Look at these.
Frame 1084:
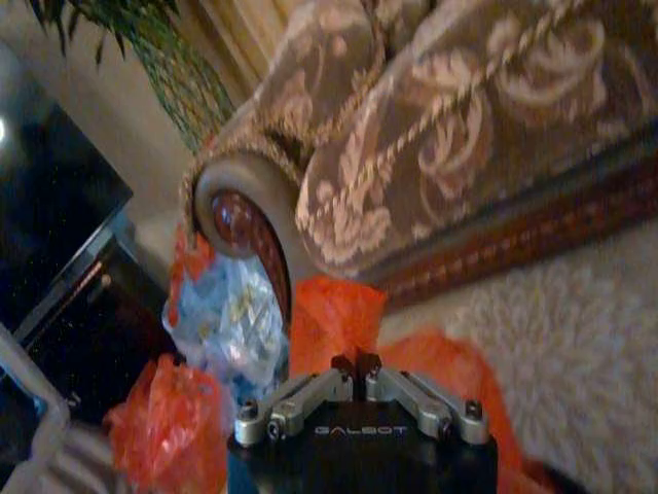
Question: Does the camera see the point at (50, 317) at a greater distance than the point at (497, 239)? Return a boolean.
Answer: True

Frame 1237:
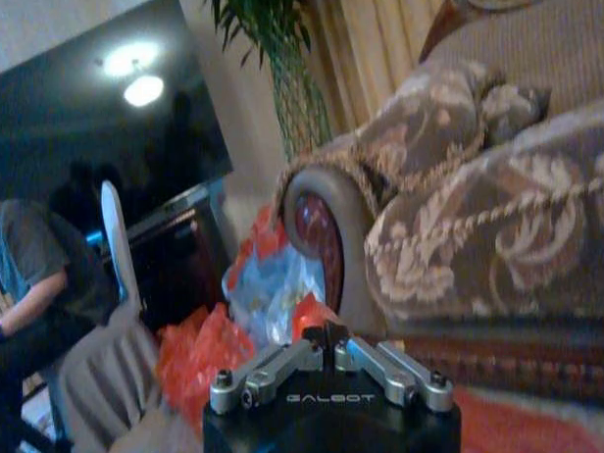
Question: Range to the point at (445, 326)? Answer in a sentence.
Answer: It's about 812 millimeters away.

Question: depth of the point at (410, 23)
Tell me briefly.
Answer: Looks like 2118 millimeters.

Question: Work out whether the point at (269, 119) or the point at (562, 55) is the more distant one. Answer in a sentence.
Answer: The point at (269, 119) sits farther back.

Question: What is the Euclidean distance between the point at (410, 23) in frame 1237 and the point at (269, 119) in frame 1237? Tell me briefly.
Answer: About 1175 millimeters apart.

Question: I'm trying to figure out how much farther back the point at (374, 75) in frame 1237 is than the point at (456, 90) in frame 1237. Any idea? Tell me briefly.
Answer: Roughly 1485 millimeters.

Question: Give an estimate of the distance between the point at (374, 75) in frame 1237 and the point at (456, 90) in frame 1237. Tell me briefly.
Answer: About 1591 millimeters, straight-line.

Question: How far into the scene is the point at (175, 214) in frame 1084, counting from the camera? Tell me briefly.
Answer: About 2268 millimeters.

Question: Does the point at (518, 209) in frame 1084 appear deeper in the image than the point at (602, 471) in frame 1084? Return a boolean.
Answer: True

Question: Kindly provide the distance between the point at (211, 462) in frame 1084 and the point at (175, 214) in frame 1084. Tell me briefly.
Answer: About 1552 millimeters.

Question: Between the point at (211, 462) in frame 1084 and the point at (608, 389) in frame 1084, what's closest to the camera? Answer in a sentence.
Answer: The point at (608, 389) in frame 1084 is the nearer one.

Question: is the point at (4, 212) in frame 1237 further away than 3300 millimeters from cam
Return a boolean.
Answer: False

